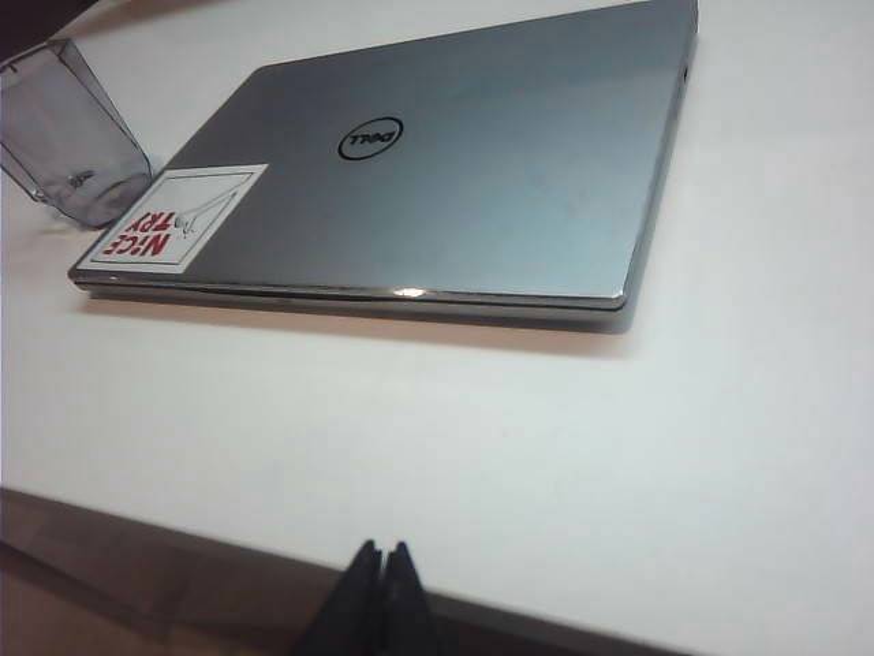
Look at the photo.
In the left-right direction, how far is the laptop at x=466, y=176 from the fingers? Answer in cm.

Right by 1.4 cm

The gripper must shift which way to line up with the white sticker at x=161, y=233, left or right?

Left

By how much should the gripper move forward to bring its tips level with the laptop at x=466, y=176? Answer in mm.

232 mm

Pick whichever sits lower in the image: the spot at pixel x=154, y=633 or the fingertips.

The spot at pixel x=154, y=633

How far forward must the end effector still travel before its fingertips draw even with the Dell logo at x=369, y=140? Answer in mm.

295 mm

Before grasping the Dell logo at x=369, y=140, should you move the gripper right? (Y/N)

N

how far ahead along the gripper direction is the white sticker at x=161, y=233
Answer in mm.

271 mm

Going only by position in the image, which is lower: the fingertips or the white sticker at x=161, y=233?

The fingertips

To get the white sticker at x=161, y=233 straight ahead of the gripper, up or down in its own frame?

Down

